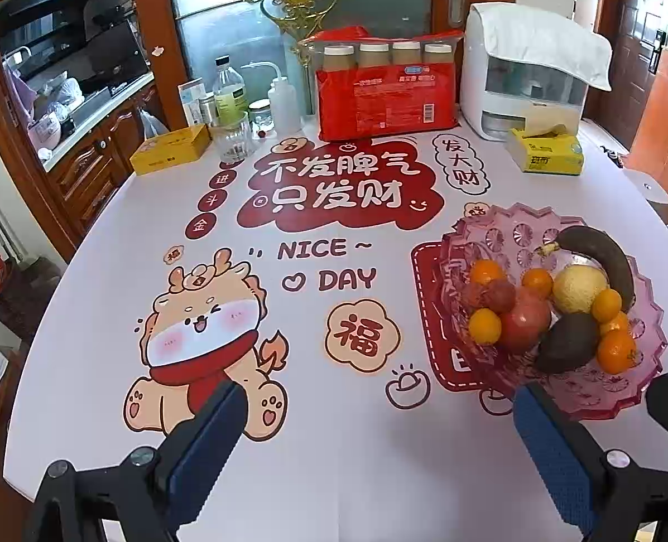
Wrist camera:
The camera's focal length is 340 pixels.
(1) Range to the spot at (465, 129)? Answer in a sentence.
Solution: From the viewpoint of this photo, the spot at (465, 129) is 0.674 m away.
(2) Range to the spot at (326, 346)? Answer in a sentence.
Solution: From the viewpoint of this photo, the spot at (326, 346) is 0.363 m away.
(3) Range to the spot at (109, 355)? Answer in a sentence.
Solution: From the viewpoint of this photo, the spot at (109, 355) is 0.386 m away.
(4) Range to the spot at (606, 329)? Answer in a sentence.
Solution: From the viewpoint of this photo, the spot at (606, 329) is 0.263 m away.
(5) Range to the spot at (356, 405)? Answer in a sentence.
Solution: From the viewpoint of this photo, the spot at (356, 405) is 0.315 m away.
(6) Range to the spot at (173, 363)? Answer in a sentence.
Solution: From the viewpoint of this photo, the spot at (173, 363) is 0.369 m away.
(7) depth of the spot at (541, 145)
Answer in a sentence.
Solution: The distance between the lens and the spot at (541, 145) is 0.518 m.
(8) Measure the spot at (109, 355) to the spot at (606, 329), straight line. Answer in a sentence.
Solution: The 3D distance between the spot at (109, 355) and the spot at (606, 329) comes to 0.602 m.
